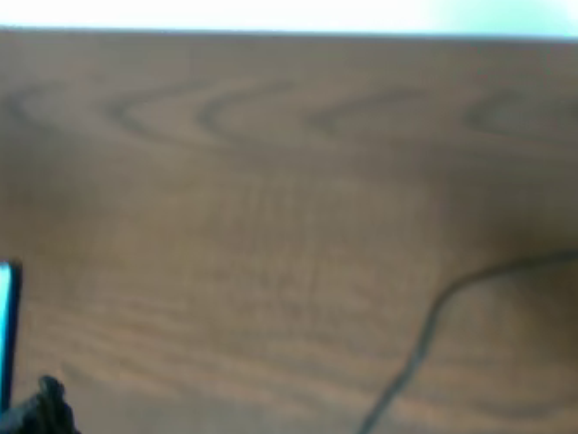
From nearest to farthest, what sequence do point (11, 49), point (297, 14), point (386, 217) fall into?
point (386, 217) < point (297, 14) < point (11, 49)

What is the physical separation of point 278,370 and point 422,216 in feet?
0.536

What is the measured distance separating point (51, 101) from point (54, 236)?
15.2 cm

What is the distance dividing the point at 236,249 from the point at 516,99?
0.273 metres

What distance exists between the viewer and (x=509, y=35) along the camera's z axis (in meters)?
0.510

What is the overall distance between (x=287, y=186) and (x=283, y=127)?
0.200 ft

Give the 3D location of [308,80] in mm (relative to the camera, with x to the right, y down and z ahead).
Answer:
(19, -127, 526)

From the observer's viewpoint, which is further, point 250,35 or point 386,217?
point 250,35

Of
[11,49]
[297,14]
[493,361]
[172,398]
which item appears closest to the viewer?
[493,361]

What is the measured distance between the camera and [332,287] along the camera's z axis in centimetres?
43.1

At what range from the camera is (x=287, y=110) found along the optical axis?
515 millimetres

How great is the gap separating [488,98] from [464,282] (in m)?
0.175

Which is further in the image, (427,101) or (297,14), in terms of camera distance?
(297,14)

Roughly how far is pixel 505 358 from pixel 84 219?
1.183ft

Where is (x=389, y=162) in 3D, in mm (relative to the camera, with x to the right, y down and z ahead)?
(86, -46, 472)

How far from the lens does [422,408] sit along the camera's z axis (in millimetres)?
380

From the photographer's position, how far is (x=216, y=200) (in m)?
0.484

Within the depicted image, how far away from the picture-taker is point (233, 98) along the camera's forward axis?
532 mm

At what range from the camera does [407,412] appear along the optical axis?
0.380 m

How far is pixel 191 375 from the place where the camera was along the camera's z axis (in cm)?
42.0

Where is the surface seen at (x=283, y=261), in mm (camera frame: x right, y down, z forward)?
(-3, 35, 448)

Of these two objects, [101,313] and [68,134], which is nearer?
[101,313]

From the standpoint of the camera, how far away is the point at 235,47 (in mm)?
560
